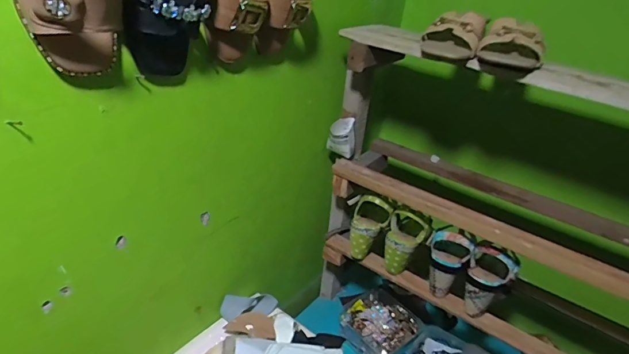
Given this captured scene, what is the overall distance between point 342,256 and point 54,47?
0.71m

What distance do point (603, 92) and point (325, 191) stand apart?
1.946 ft

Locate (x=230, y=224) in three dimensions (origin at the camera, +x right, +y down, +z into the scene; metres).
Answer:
(-0.160, 0.091, 0.787)

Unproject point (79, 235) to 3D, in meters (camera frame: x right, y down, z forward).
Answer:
(-0.323, 0.080, 0.564)

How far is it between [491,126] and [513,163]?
116 mm

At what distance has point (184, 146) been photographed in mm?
631

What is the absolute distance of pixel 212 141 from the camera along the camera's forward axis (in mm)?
685

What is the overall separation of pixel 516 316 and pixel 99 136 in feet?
3.53

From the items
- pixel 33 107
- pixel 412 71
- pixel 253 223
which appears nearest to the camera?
pixel 33 107

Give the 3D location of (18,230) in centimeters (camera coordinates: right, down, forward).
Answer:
(-35.8, 6.4, 49.7)

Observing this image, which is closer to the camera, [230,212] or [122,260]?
[122,260]

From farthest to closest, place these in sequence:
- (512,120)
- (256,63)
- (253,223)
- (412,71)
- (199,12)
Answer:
(412,71), (512,120), (253,223), (256,63), (199,12)

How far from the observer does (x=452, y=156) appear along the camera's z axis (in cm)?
121.8

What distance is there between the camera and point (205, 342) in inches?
31.82

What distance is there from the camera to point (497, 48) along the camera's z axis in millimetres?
660

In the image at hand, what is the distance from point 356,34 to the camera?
2.480 feet

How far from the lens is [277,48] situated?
2.256ft

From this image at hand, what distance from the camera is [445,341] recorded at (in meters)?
0.99

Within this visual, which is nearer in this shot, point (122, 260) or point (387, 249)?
point (122, 260)

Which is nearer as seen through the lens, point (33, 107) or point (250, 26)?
point (33, 107)

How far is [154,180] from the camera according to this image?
0.62m

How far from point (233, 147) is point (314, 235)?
15.84 inches

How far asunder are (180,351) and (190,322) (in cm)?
5.8
